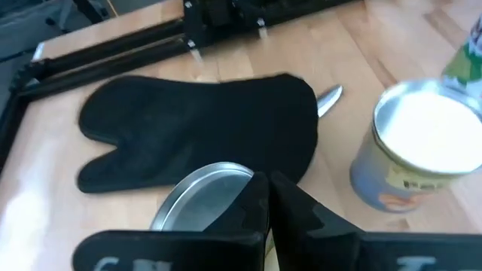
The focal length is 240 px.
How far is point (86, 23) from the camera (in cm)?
220.9
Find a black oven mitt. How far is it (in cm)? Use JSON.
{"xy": [179, 126], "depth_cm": 29.5}
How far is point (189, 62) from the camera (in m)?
0.376
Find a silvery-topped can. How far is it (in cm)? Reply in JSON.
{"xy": [420, 149], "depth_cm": 14.6}
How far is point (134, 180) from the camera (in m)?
0.276
